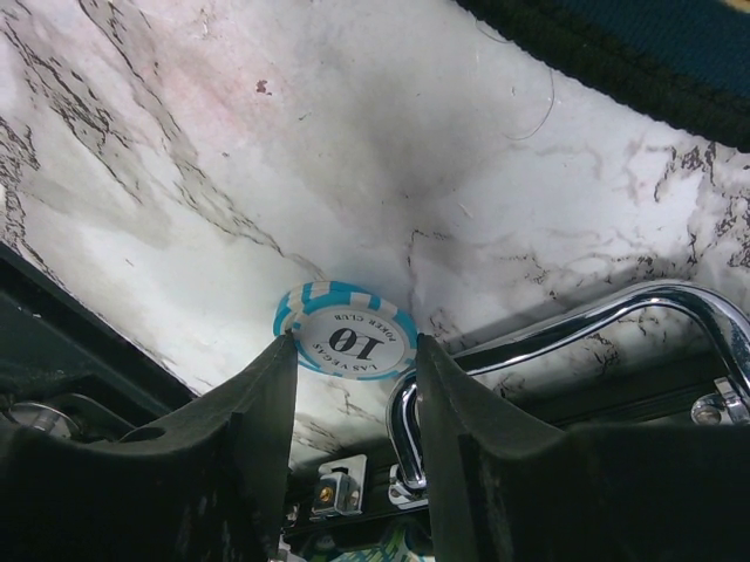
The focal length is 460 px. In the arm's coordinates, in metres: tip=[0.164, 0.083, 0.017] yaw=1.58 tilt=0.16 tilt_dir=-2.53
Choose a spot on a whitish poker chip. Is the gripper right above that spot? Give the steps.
Whitish poker chip: at (353, 334)
Where the gripper would land: (360, 344)
Gap right in the picture ≈ -0.002 m
Gap up in the picture ≈ 0.010 m
Picture right, in the arm's axes = (cos(yaw), sin(yaw)) = (cos(1.58), sin(1.58)) = (-0.009, 1.000)
Picture up, in the arm's axes = (-sin(yaw), cos(yaw)) = (-1.000, -0.009)
Move = gap right · picture right + gap up · picture up = -0.002 · (-0.009, 1.000) + 0.010 · (-1.000, -0.009) = (-0.010, -0.002) m
New position = tip + move = (0.164, 0.083) + (-0.010, -0.002) = (0.154, 0.081) m
Length of the move = √((-0.010)² + (-0.002)²) = 0.010 m
Lined up (within 0.02 m)? 0.010 < 0.02, so yes
